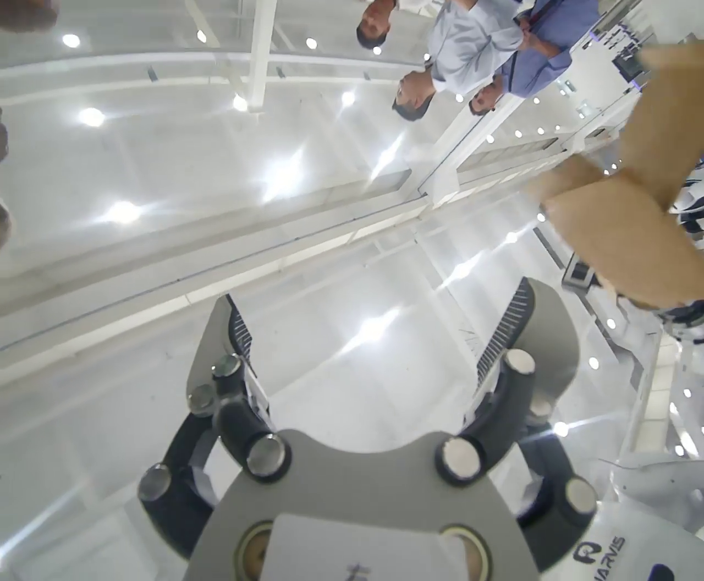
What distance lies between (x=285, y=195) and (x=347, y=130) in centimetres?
162.5

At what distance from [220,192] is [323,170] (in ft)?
5.579

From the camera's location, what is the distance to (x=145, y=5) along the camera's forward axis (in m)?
2.936

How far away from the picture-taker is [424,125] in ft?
17.490

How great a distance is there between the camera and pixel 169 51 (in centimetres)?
319.2

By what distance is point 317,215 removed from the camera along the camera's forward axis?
473.7 centimetres

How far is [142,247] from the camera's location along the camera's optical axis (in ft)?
11.316

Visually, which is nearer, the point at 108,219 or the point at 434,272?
the point at 108,219

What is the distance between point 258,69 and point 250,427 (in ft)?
13.999

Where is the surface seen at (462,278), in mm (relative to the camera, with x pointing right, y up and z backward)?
(1752, -52, -4666)

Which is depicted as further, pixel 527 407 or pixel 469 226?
pixel 469 226

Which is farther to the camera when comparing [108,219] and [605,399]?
[605,399]

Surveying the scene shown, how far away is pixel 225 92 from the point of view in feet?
12.112

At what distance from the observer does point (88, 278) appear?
3182 millimetres

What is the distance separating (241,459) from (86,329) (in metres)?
4.675

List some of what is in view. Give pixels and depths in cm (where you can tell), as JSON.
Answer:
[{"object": "ceiling lights", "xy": [90, 117], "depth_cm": 294.1}, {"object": "carton", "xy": [622, 219]}]

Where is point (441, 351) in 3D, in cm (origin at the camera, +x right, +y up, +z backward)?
(120.4, -115.9, -406.1)

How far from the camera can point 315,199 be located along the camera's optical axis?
4620mm
